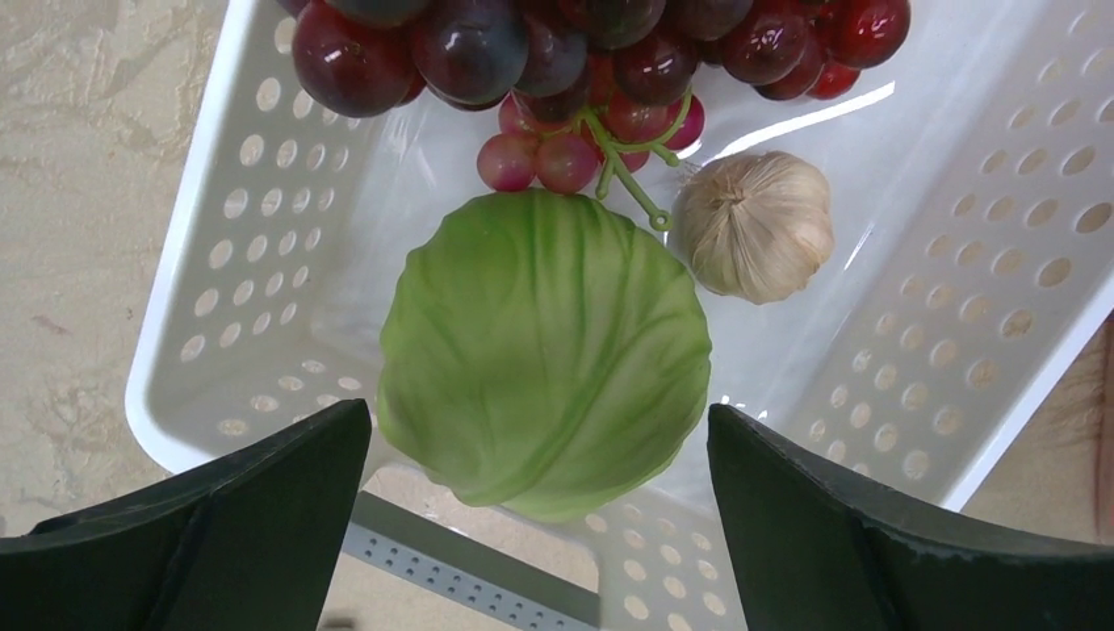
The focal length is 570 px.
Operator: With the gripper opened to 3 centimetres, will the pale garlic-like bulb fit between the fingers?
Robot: nope
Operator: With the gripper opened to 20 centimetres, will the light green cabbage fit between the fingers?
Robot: yep
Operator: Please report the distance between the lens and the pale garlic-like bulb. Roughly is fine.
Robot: 17 centimetres
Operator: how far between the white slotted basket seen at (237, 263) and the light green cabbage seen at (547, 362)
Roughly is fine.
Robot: 10 centimetres
